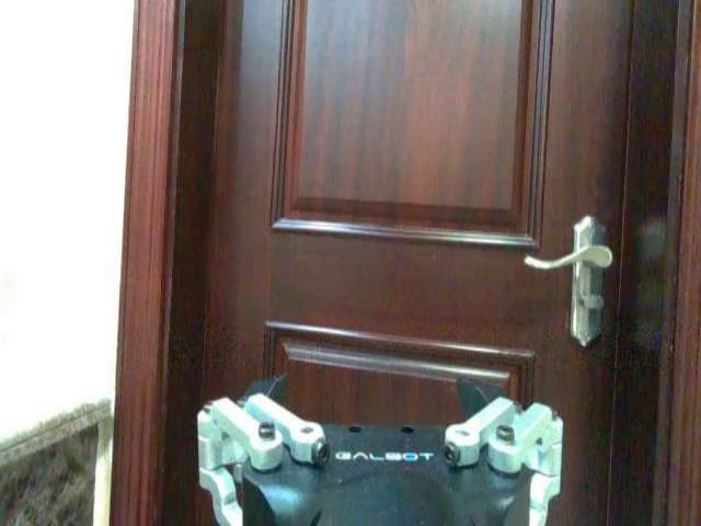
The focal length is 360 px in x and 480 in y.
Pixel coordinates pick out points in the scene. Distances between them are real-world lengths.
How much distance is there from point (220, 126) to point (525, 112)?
0.519m

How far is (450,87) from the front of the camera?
0.584 meters

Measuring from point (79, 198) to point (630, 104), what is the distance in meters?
0.883

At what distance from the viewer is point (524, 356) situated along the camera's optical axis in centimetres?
55.6

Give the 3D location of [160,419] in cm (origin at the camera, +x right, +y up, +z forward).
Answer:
(-30.0, -17.5, 54.3)

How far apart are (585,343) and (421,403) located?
10.15 inches

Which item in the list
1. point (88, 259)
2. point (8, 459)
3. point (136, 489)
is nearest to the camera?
point (8, 459)

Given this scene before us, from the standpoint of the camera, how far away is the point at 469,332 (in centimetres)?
57.1

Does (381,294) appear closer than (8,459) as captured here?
No

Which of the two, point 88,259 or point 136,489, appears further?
point 88,259

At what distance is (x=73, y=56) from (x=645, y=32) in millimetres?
900

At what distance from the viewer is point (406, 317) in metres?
0.587

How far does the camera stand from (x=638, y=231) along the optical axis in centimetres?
49.9

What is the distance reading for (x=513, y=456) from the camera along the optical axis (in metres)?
0.124

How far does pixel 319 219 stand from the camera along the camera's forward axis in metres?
0.614

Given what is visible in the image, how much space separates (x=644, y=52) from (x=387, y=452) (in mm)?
616

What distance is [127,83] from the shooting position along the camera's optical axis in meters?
0.585

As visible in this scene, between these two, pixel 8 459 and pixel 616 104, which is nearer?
pixel 8 459

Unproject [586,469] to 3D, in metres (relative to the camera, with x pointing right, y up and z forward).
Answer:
(0.350, -0.231, 0.538)

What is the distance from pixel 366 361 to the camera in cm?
59.7

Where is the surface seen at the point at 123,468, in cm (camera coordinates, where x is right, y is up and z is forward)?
(-35.6, -23.1, 54.0)

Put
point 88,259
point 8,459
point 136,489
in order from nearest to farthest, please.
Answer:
point 8,459 → point 136,489 → point 88,259

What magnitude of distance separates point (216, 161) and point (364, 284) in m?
0.315
